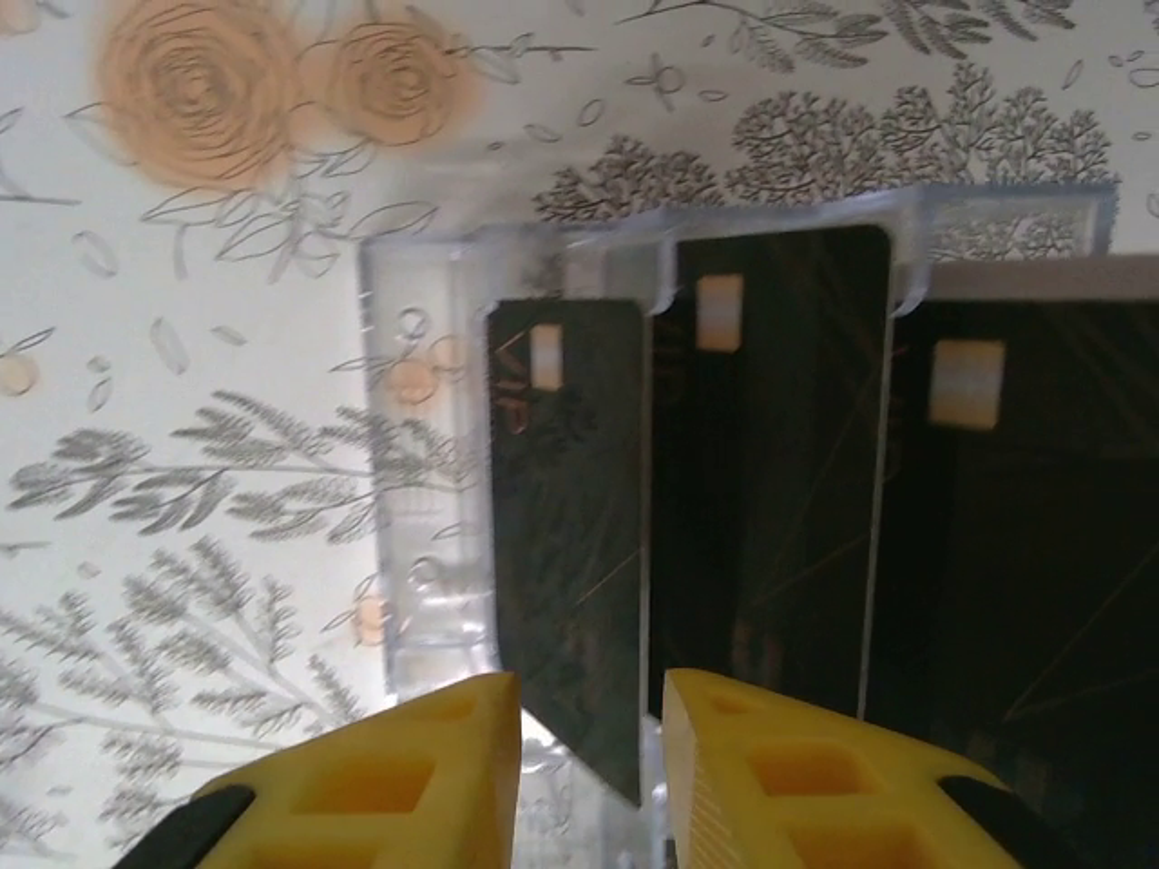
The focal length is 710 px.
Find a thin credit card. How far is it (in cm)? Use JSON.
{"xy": [565, 361], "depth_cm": 11.9}
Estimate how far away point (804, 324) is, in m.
0.093
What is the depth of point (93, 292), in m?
0.158
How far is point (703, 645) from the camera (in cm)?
11.2
